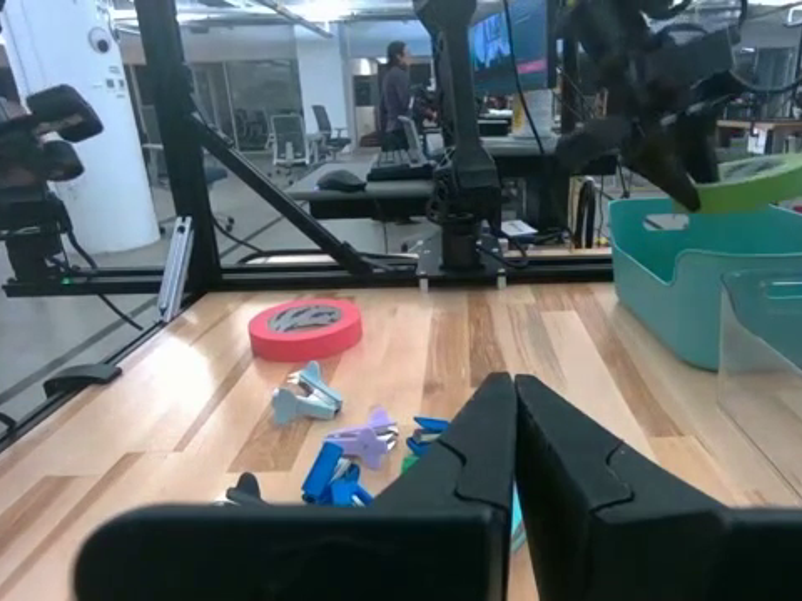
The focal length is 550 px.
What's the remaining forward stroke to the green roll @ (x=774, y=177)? 35.5 cm
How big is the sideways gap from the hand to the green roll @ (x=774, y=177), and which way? Right 24.7 cm
